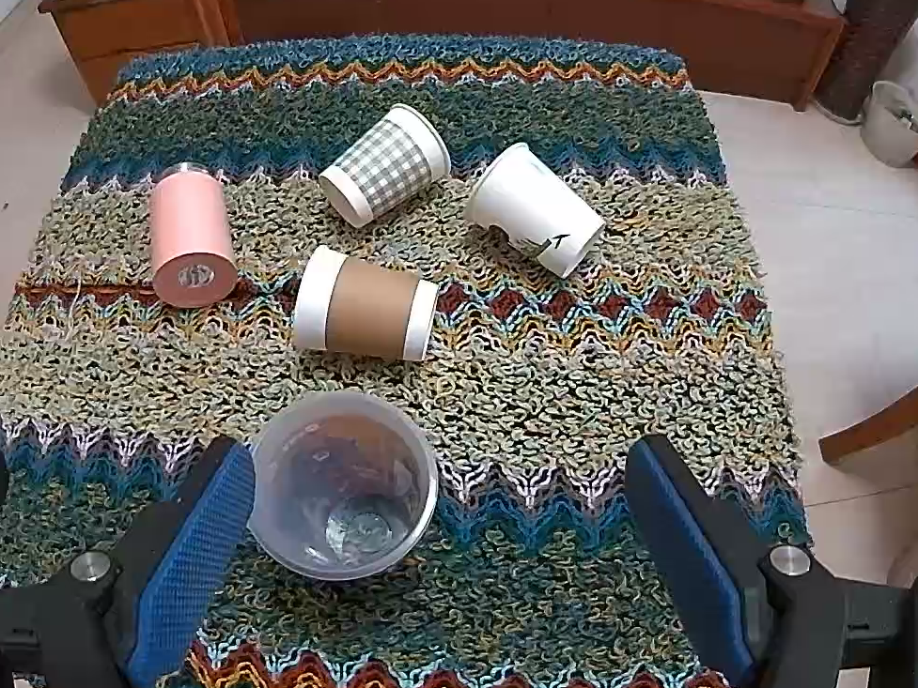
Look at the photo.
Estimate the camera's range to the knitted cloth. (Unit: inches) 14.7 inches
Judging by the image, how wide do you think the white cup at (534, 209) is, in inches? 2.4 inches
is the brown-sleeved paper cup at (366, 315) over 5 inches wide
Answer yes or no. no
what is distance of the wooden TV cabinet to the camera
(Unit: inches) 52.0 inches
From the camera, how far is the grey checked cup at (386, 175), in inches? 16.7 inches
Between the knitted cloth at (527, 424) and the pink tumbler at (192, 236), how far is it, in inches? 10.4 inches
